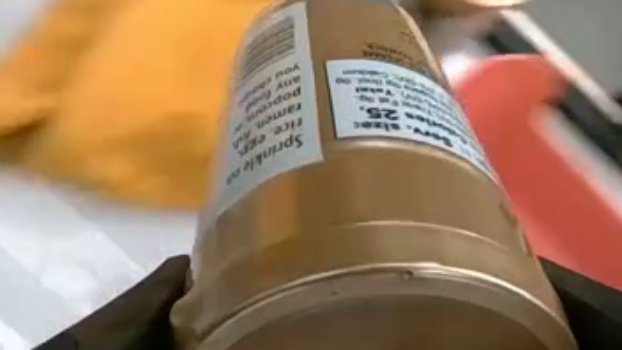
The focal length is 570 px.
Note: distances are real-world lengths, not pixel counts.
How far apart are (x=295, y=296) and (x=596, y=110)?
1.444 feet

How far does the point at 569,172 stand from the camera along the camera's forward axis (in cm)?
35.6

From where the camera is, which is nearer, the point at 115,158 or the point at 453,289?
the point at 453,289

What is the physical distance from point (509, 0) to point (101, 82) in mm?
234

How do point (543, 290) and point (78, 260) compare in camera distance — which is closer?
point (543, 290)

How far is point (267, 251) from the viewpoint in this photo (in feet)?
0.242

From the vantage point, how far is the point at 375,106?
93 mm

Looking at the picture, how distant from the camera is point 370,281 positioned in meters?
0.068

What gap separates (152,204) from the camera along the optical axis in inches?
13.88

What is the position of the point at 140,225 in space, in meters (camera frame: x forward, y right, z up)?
(0.359, -0.107, -0.032)

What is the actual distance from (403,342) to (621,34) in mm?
1719

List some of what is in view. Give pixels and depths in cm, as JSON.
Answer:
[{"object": "small cylindrical tan-lidded spice jar", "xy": [352, 198], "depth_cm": 7.7}]

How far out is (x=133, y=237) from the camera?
14.04 inches

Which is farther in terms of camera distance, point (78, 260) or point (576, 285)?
point (78, 260)

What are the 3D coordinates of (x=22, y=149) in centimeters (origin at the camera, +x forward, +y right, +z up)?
(33.5, -17.0, 1.5)

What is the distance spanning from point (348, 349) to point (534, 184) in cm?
34.2

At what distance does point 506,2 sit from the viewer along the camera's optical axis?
0.319m

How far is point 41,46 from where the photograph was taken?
35.8cm
